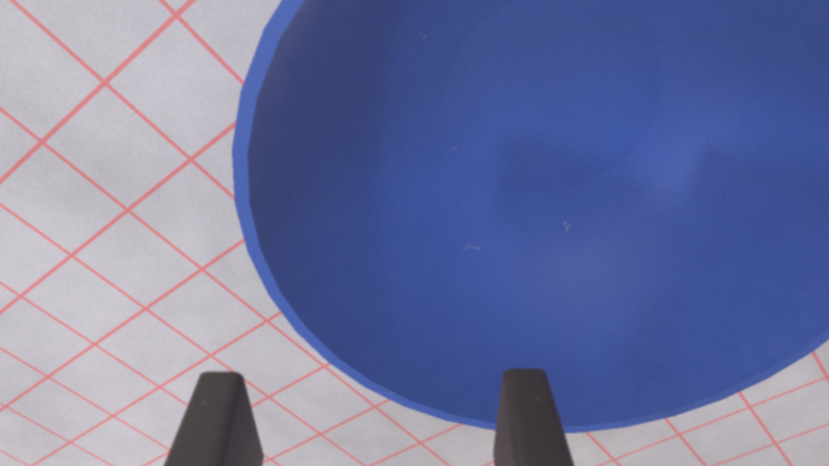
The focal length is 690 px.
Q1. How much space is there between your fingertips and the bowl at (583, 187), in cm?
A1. Around 11 centimetres to the bowl at (583, 187).

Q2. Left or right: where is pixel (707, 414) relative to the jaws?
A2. I'm going with right.

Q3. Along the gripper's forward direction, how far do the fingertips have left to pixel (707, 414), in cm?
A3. Roughly 10 centimetres.

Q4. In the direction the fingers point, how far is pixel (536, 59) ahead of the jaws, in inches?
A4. 4 inches more.

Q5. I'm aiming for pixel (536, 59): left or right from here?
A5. It's right for pixel (536, 59).

